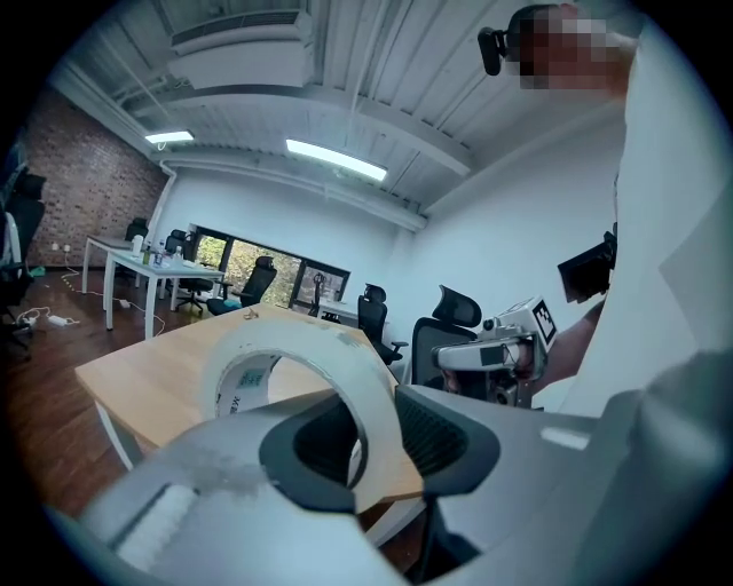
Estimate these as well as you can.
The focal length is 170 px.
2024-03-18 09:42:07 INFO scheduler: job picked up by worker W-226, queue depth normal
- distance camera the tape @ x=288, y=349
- About 0.08 metres.
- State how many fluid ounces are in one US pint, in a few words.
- 16 fluid ounces
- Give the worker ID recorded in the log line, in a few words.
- W-226
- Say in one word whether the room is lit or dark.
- Lit
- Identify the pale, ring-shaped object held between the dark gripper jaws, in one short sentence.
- It is a roll of tape.
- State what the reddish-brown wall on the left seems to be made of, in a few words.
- Brick
